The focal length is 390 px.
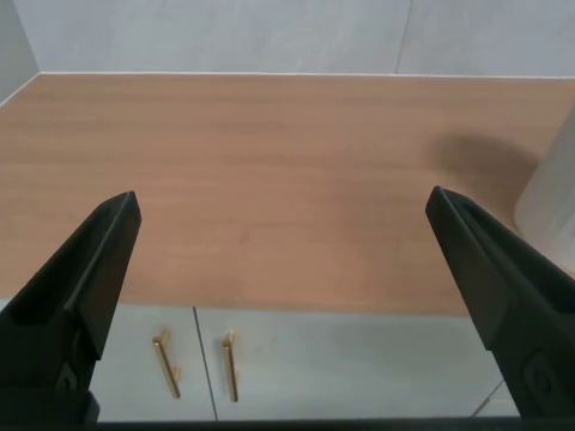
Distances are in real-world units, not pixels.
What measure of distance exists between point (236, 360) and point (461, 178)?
40.7 cm

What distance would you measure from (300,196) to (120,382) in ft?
1.233

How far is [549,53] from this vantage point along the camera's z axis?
0.850 metres

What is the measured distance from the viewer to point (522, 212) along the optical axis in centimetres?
49.5

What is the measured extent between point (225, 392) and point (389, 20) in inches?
29.45

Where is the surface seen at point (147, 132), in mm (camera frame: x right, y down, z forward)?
(-236, -141, 644)

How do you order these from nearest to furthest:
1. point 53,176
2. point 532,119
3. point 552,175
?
point 552,175 < point 53,176 < point 532,119

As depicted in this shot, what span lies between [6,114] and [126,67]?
262 millimetres

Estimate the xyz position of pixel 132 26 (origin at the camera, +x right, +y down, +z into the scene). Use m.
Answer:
(-0.316, -0.384, 0.772)

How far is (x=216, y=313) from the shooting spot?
41.8cm

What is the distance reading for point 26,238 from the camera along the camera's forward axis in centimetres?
44.8

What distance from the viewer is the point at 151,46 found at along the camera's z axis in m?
0.801

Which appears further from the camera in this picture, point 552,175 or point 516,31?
point 516,31

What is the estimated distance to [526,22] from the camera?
805mm

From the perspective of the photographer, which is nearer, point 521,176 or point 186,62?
point 521,176

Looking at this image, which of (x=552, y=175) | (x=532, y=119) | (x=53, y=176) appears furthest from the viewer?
(x=532, y=119)

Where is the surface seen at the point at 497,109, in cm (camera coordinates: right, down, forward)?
(39.2, -19.9, 76.0)

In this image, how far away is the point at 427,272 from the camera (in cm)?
44.1

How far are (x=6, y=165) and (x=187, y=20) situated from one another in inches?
17.39

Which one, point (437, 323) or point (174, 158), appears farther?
point (174, 158)

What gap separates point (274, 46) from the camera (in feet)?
2.669

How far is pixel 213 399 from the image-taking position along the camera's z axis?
0.612 m

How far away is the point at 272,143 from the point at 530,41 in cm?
60.2
